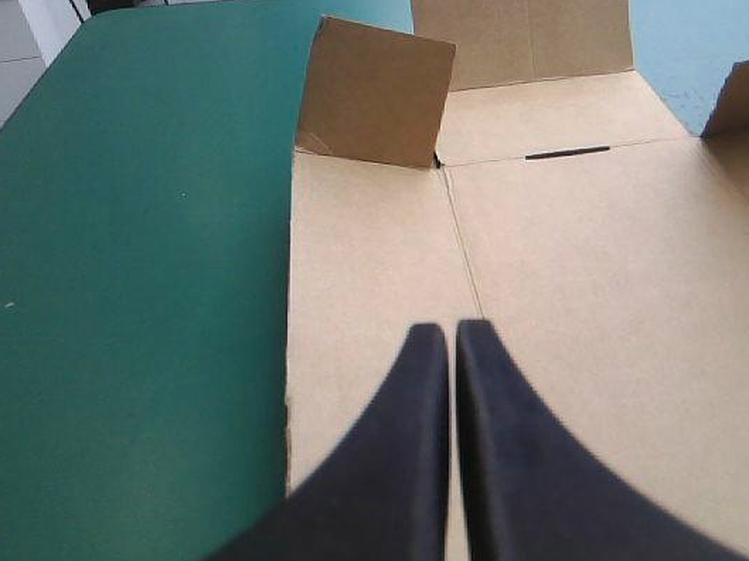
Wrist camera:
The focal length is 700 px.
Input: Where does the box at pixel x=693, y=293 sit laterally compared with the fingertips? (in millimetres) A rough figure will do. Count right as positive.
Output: 131
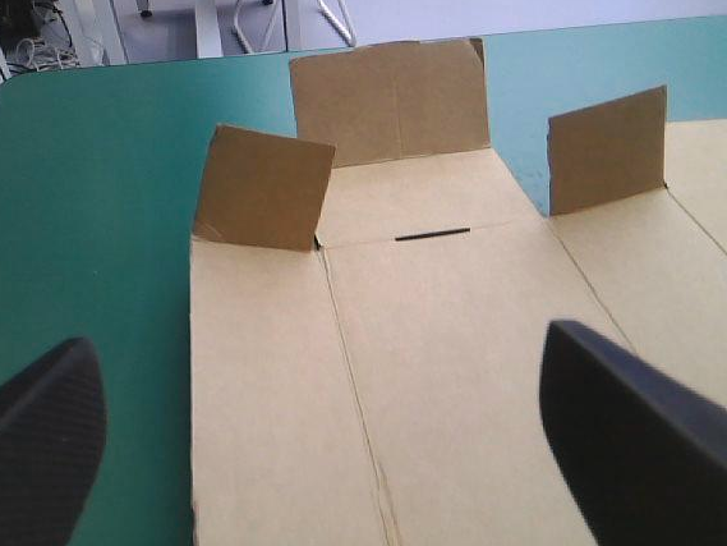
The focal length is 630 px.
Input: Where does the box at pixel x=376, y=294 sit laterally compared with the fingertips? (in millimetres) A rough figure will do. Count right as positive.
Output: 45
